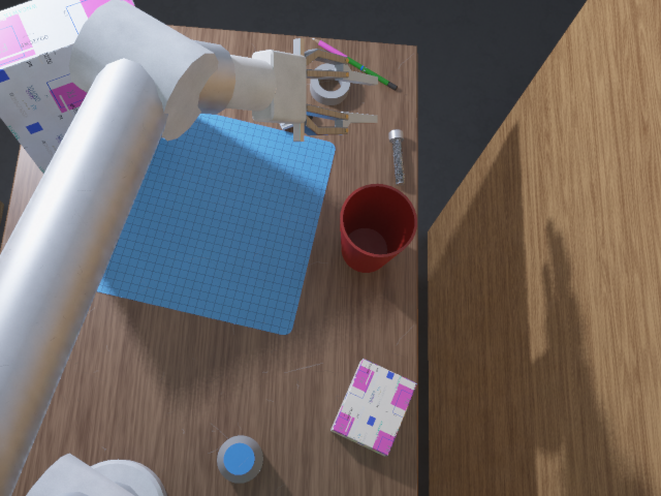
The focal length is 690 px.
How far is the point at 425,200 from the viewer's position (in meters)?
1.75

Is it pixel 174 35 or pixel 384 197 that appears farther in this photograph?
pixel 384 197

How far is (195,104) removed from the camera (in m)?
0.59

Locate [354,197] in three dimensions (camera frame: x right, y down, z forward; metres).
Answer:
(0.027, -0.056, 0.772)

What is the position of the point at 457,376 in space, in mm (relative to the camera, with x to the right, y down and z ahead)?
(249, 253, 1366)

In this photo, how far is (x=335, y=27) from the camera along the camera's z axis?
1.88 m

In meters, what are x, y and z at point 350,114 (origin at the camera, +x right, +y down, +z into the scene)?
(0.022, -0.147, 0.760)

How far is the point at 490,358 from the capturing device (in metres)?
1.17

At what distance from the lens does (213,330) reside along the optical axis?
2.665 feet

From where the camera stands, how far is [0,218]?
1.63 metres

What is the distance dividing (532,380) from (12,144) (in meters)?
1.35

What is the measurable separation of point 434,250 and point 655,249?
37.89 inches

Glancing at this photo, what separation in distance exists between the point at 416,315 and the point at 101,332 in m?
0.37

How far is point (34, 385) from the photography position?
38.8 cm

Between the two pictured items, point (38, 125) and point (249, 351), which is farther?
point (249, 351)

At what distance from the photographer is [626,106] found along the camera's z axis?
2.461 ft

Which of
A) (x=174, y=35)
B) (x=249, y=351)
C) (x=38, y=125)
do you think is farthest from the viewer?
(x=249, y=351)

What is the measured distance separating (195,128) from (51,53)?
255 millimetres

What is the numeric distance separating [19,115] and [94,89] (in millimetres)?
238

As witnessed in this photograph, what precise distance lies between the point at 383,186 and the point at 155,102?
1.014ft

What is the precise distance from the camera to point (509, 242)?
1.10 metres

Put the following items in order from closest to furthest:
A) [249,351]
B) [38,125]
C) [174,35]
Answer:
1. [174,35]
2. [38,125]
3. [249,351]
